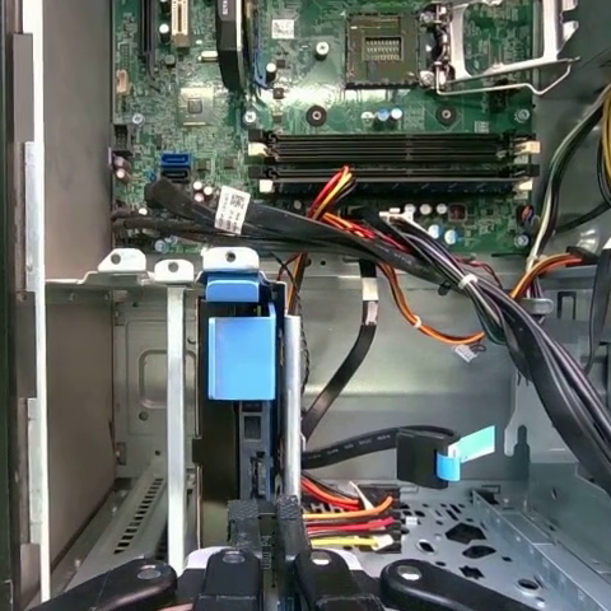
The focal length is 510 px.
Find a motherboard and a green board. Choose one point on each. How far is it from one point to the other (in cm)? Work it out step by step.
Motherboard: at (255, 96), depth ~ 29.5 cm
Green board: at (213, 133), depth ~ 29.6 cm
Offset across the image ~ 3.3 cm
Depth offset = 29.6 - 29.5 = 0.1 cm
Straight-line distance = sqrt(offset across the image**2 + depth offset**2) = sqrt(3.3**2 + 0.1**2) = 3.3 cm
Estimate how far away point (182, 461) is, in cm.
16.4
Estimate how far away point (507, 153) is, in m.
0.279
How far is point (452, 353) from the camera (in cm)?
31.0
